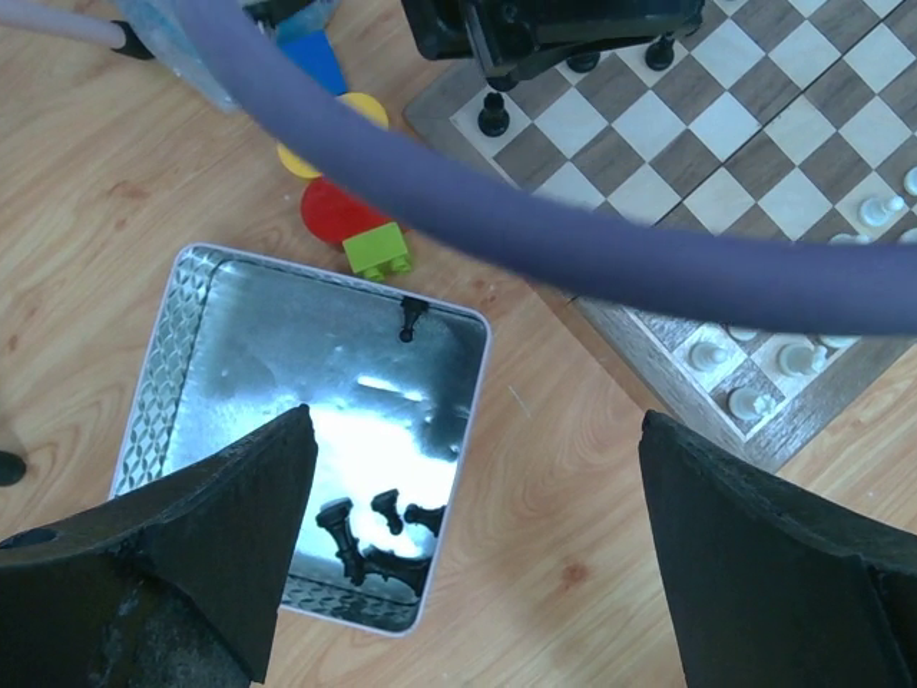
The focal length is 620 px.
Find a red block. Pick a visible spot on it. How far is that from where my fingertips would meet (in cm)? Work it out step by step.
Where the fingertips would meet: pixel (476, 422), depth ~ 14.9 cm
Red block: pixel (338, 215), depth ~ 33.9 cm
Ahead = object depth - fingertip depth = 33.9 - 14.9 = 19.0 cm
Right of the fingertips ~ -7.7 cm
Down from the fingertips ~ -9.1 cm
Total distance = sqrt(ahead**2 + right**2 + down**2) = sqrt(19.0**2 + (-7.7)**2 + (-9.1)**2) = 22.4 cm
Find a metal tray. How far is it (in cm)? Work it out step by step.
Location: (275, 337)
Opposite edges: (135, 396), (456, 478)
Size in pixels = sqrt((456 - 135)**2 + (478 - 396)**2) = 331 px
Physical size ~ 17.9 cm
Distance from the camera = focal length * physical size / size in pixels = 620 * 17.9 / 331 = 33.5 cm
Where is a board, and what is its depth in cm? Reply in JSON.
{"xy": [742, 144], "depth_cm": 34.3}
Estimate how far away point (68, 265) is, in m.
0.37
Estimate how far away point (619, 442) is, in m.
0.36
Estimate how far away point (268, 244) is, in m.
0.37
